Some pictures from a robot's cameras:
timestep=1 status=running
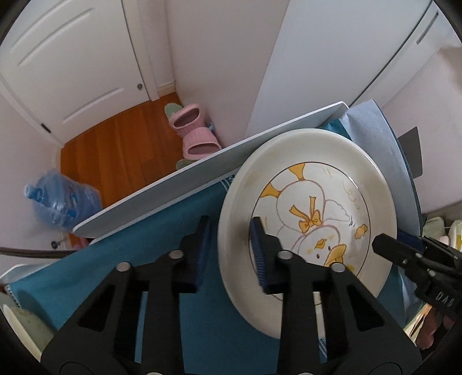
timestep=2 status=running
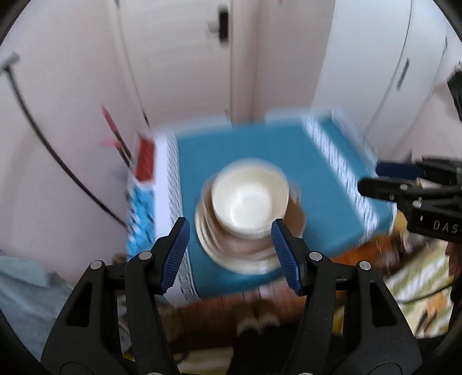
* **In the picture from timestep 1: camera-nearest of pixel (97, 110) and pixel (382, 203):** pixel (382, 203)
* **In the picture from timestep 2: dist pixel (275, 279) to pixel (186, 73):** 134.2 centimeters
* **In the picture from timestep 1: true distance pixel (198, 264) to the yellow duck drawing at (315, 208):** 11.8 centimeters
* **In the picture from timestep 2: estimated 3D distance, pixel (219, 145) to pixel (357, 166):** 43.7 centimeters
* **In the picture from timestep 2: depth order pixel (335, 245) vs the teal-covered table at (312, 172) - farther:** the teal-covered table at (312, 172)
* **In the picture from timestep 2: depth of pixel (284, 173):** 43.9 centimeters
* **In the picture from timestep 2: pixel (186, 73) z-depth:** 108.9 centimeters
